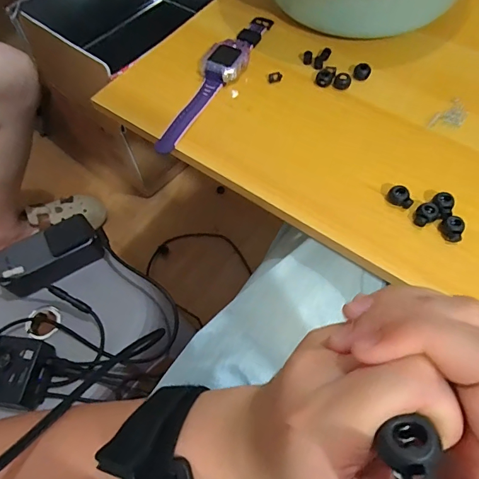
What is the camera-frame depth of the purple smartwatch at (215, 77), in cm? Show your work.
Opposite edges: (270, 19), (155, 148)
Actual size across the view: about 19.1 cm
Apparent size = sqrt((270 - 155)^2 + (148 - 19)^2) = 173 px
Focal length: about 410 px
Distance = focal length * actual size / apparent size = 410 * 19.1 / 173 = 45.3 cm
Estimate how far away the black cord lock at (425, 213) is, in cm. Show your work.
Opposite edges: (413, 214), (440, 214)
Actual size across the view: about 2.3 cm
Apparent size = 440 - 413 = 27 px
Distance = focal length * actual size / apparent size = 410 * 2.3 / 27 = 34.9 cm
